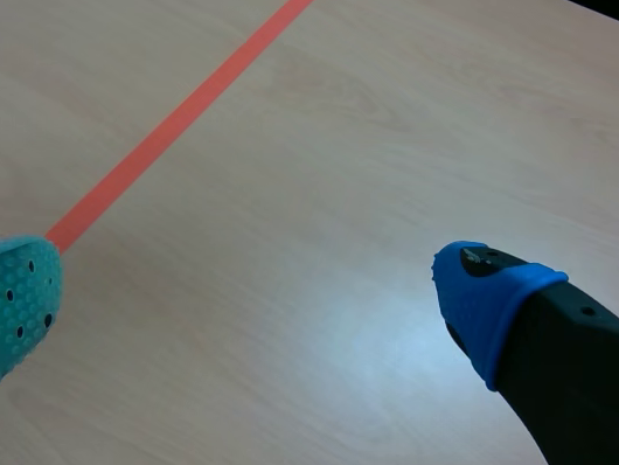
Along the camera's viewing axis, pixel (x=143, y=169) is 348 millimeters out.
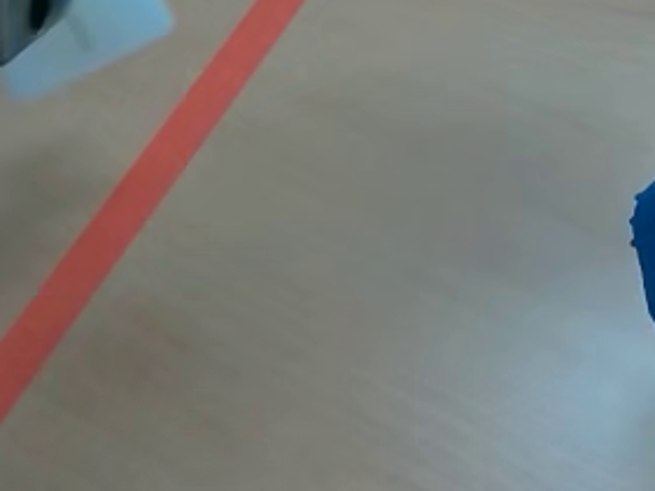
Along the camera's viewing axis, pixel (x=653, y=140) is 355 millimeters out.
